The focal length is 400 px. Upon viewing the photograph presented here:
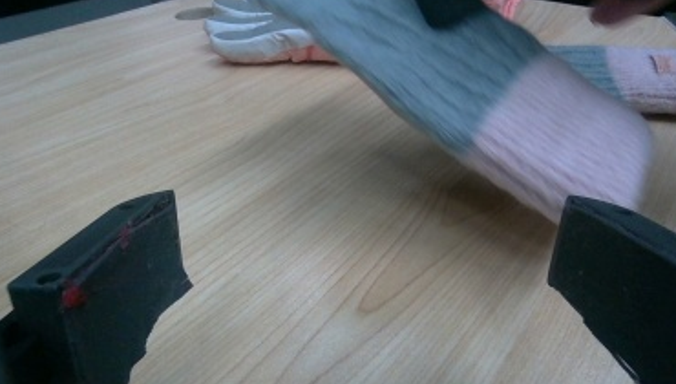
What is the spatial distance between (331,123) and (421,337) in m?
0.150

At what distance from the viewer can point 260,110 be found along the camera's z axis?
26.6 cm

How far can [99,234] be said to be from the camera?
0.071 metres

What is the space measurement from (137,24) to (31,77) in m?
0.141

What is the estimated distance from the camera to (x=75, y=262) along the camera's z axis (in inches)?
2.50

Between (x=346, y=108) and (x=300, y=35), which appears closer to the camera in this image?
(x=346, y=108)

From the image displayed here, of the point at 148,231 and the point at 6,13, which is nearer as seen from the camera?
the point at 148,231

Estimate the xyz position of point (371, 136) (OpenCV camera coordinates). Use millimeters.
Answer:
(20, -33, 237)

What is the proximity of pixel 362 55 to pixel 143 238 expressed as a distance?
4.44 inches

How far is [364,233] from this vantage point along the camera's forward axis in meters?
0.176

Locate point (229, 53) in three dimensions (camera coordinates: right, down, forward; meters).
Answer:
(-0.087, -0.110, 0.315)

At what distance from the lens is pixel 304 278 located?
157mm

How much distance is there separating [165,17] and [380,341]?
0.450 meters

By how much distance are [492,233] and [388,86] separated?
0.255 feet

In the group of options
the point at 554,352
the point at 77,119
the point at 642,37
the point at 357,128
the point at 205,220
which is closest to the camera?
the point at 554,352

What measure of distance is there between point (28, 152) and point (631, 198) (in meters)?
0.310

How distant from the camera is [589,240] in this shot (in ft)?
0.254

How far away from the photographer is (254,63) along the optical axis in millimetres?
324

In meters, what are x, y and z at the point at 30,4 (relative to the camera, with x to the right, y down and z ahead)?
(-1.021, -0.621, 1.286)

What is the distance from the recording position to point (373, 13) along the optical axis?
161mm

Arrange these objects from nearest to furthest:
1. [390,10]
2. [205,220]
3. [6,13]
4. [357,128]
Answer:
[390,10], [205,220], [357,128], [6,13]

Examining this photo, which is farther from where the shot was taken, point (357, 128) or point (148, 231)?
point (357, 128)

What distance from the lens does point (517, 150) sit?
0.479 ft
